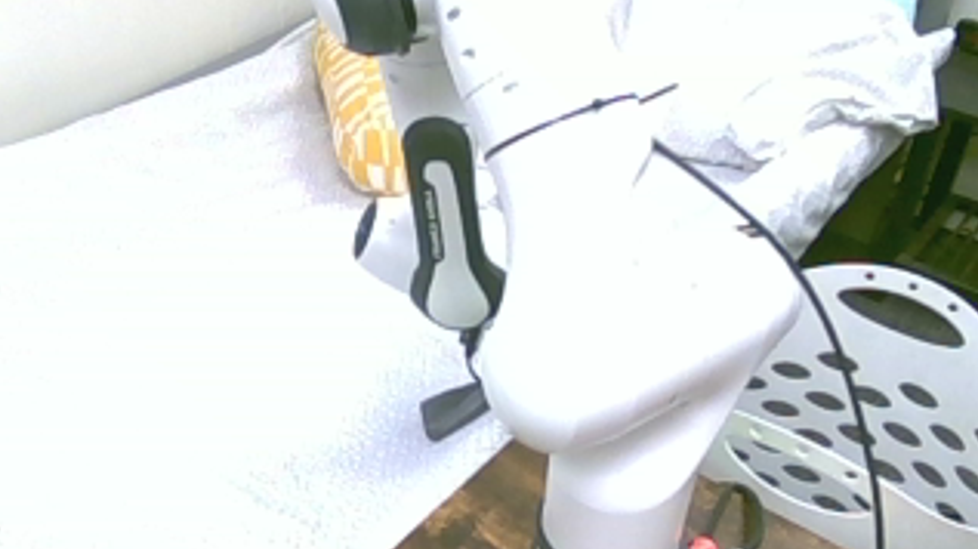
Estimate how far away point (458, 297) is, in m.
1.187
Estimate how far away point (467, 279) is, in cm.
117.5
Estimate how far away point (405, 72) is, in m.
1.053
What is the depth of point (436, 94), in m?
1.059
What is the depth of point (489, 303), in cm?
119.5
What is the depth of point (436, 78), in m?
1.050
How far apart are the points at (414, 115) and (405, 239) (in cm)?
23.0
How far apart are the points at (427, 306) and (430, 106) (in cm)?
22.0
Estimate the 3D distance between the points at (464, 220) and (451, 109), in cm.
10.9
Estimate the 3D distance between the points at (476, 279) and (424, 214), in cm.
9.0
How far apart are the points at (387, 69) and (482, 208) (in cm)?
21.2
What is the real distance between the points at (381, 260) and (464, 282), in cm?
14.4
